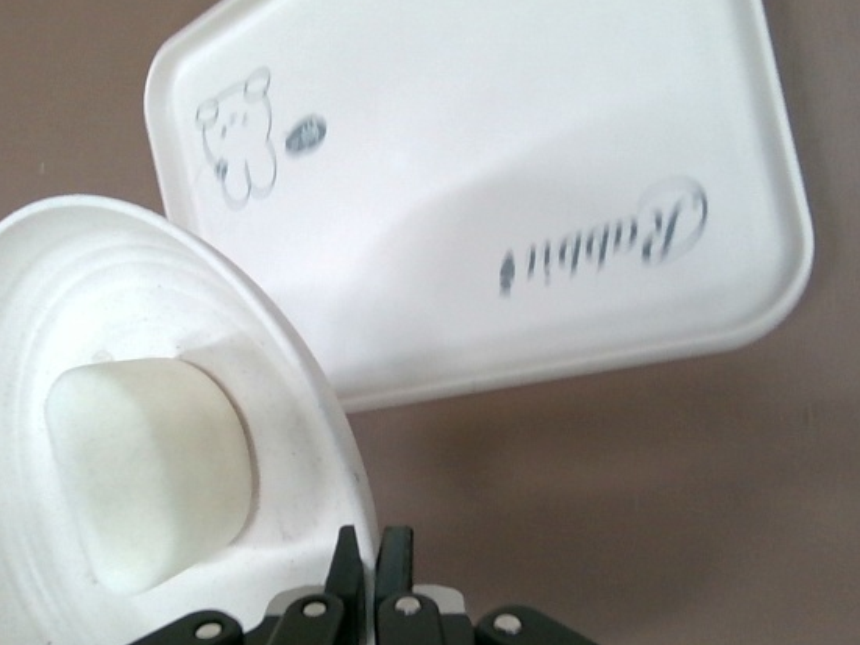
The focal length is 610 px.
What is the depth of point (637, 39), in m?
0.225
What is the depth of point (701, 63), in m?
0.215
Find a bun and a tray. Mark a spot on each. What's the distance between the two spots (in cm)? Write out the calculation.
Bun: pixel (149, 469), depth ≈ 14.9 cm
Tray: pixel (490, 166), depth ≈ 25.9 cm
Gap in the image plane ≈ 14.5 cm
Depth gap = 25.9 - 14.9 = 11.0 cm
Distance = sqrt(gap in the image plane^2 + depth gap^2) = sqrt(14.5^2 + 11.0^2) = 18.2 cm
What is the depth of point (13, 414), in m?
0.215
